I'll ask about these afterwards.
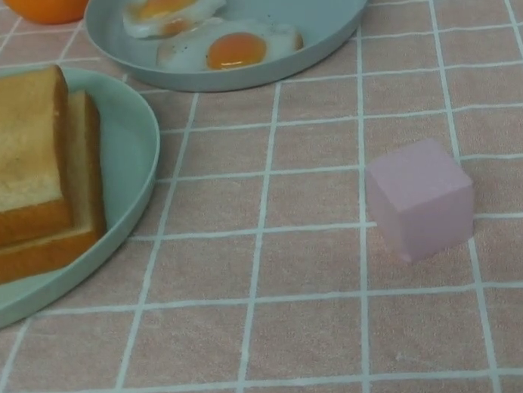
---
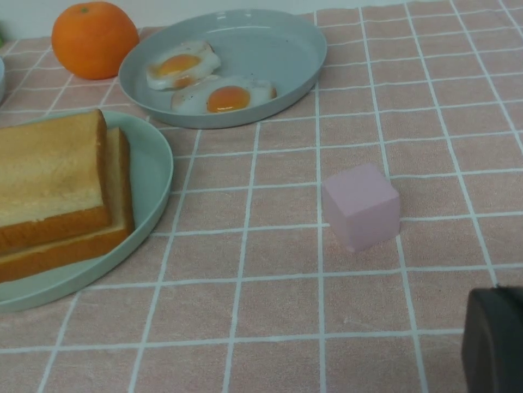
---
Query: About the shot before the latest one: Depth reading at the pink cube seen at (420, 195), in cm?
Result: 27.0
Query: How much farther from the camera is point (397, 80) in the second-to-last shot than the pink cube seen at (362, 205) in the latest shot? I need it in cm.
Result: 11.6
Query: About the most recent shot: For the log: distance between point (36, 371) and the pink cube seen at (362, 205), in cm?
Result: 19.3
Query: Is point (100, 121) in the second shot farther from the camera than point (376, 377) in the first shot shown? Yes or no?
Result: Yes.
